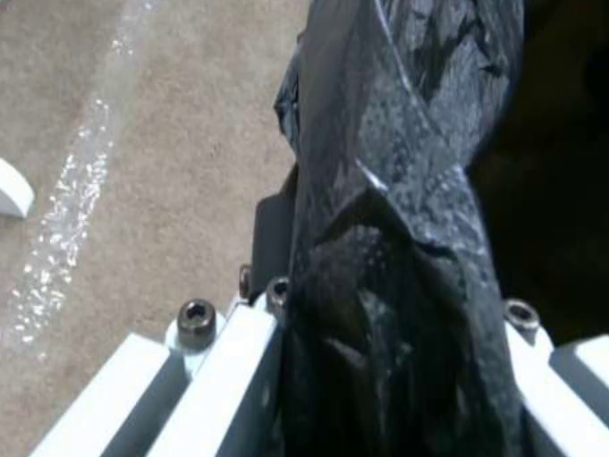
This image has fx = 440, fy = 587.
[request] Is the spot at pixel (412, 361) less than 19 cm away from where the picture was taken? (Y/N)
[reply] Y.
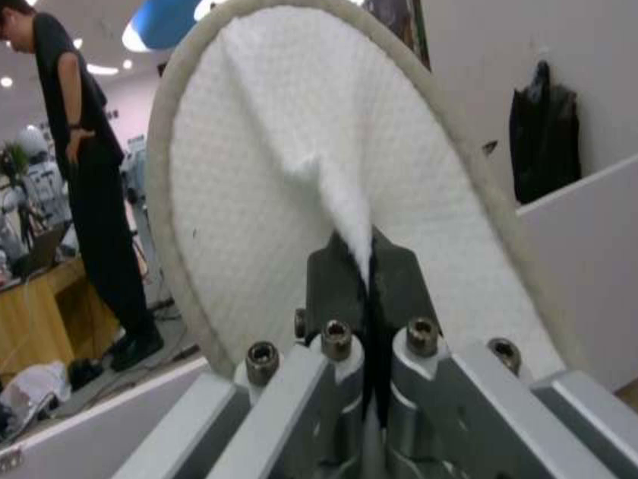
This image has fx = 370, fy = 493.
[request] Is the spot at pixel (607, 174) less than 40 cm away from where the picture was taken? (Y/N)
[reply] N.
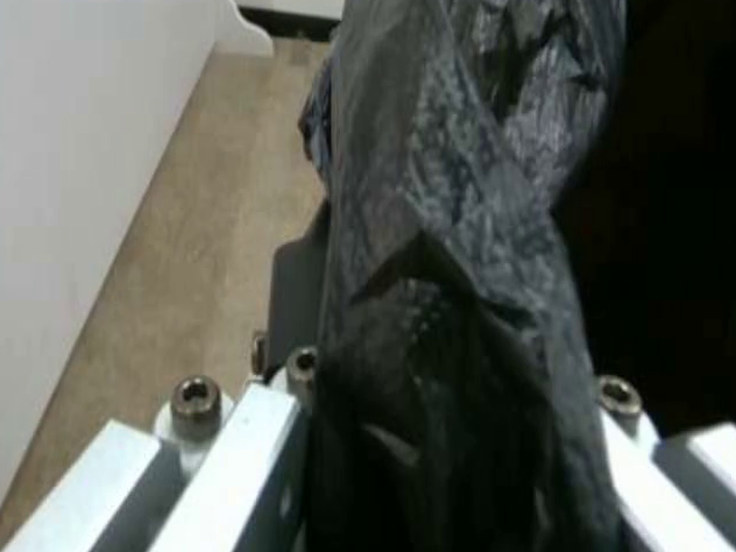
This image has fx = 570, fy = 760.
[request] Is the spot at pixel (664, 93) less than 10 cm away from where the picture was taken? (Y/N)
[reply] N.
